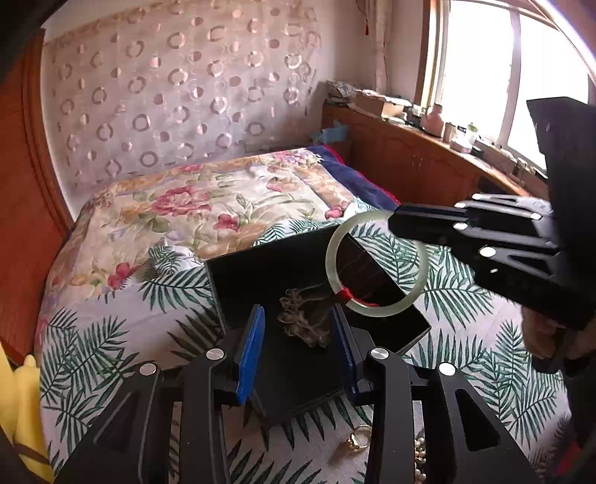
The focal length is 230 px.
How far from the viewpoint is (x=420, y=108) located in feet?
4.418

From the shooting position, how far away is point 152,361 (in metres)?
0.182

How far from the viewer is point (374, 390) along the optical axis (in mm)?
63

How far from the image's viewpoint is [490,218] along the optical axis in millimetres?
146

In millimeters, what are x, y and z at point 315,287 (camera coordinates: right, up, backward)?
(19, -37, -245)

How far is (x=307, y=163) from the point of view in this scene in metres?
1.213

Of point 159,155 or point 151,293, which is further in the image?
point 159,155

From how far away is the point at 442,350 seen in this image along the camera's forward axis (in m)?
0.209

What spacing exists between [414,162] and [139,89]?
2.025 meters

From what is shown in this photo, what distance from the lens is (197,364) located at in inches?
2.70

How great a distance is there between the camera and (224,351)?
78 mm

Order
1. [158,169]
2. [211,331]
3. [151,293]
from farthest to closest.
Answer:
[158,169], [151,293], [211,331]

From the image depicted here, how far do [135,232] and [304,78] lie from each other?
71.24 inches

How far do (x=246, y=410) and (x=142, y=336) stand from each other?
14.0 cm

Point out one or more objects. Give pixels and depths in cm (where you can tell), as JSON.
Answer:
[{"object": "pearl strand", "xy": [421, 458]}, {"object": "gold ring", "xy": [360, 438]}, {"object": "black box", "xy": [283, 276]}, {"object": "wooden cabinet", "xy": [410, 156], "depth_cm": 127.4}, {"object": "floral quilt", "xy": [209, 201], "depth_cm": 89.8}, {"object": "pale green jade bangle", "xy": [337, 257]}]

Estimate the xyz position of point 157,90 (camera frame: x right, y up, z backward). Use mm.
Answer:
(-1036, 1208, -1125)

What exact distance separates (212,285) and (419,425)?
0.814 feet

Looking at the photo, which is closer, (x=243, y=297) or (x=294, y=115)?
(x=243, y=297)
